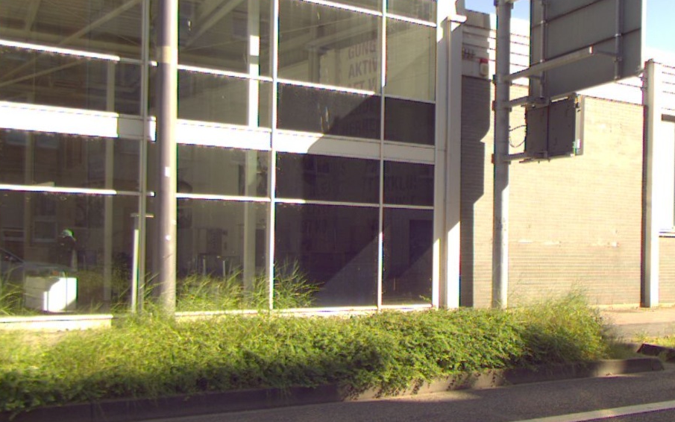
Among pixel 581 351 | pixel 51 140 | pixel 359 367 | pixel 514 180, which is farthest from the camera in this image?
pixel 51 140

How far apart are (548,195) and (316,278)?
17.5ft

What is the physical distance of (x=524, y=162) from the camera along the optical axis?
15469 millimetres

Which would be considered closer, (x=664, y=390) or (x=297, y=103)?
(x=664, y=390)

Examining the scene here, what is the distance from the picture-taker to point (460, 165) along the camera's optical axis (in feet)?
48.4

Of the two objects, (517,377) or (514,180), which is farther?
(514,180)

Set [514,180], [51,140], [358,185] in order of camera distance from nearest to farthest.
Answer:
[514,180] < [358,185] < [51,140]

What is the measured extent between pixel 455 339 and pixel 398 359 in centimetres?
83

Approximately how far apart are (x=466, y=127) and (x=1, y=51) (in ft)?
46.7

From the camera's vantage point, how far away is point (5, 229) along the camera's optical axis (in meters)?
35.6

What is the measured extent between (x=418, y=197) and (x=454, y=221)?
89cm

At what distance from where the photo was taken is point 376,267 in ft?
44.9

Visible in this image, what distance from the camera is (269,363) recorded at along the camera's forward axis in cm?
733

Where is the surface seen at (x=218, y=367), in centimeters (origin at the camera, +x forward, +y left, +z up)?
(708, 113, -145)

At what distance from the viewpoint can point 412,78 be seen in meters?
15.2

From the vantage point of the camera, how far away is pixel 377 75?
13.7 metres

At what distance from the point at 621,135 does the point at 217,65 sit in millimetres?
9699

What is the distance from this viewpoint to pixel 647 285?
55.7 feet

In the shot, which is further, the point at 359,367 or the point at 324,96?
the point at 324,96

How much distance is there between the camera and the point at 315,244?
690 inches

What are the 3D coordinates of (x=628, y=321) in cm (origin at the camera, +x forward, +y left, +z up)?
(1266, -515, -188)

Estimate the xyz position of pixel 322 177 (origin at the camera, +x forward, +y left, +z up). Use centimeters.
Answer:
(1721, 33, 75)

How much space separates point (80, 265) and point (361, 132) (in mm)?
8800
